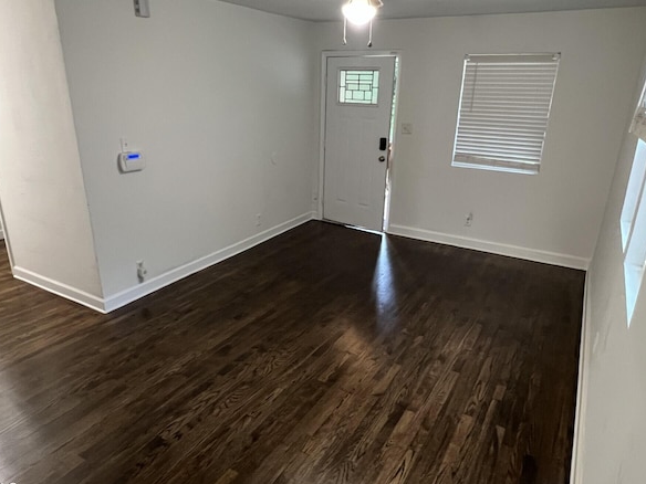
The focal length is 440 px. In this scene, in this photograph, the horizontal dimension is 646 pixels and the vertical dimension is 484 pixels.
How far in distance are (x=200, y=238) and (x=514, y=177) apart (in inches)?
123

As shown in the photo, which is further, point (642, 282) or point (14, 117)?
point (14, 117)

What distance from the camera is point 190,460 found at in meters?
2.01

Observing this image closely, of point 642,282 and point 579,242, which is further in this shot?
point 579,242

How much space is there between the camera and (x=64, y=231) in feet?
10.7

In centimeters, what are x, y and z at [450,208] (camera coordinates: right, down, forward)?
(140, -37, 478)

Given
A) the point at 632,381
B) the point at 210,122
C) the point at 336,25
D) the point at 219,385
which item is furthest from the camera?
the point at 336,25

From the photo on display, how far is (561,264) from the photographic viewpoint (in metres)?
4.32

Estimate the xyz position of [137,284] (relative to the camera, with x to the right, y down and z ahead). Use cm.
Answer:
(-148, 34, 352)

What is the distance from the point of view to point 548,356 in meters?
2.83

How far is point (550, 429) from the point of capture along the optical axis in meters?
2.21

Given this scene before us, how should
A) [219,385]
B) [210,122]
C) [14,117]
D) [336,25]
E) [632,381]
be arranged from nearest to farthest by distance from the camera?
[632,381], [219,385], [14,117], [210,122], [336,25]

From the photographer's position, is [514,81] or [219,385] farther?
[514,81]

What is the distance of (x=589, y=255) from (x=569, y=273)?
27 cm

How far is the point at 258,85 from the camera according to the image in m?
4.37

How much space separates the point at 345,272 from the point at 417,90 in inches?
82.1

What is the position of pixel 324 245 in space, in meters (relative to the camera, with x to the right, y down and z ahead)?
(0.02, 0.04, 4.81)

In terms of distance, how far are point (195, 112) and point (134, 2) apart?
89 cm

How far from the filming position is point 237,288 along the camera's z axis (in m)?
3.75

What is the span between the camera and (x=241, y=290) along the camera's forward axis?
3725mm

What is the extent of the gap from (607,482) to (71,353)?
9.39 feet

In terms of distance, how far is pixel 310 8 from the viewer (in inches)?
156

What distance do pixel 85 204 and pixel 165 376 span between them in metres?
1.34
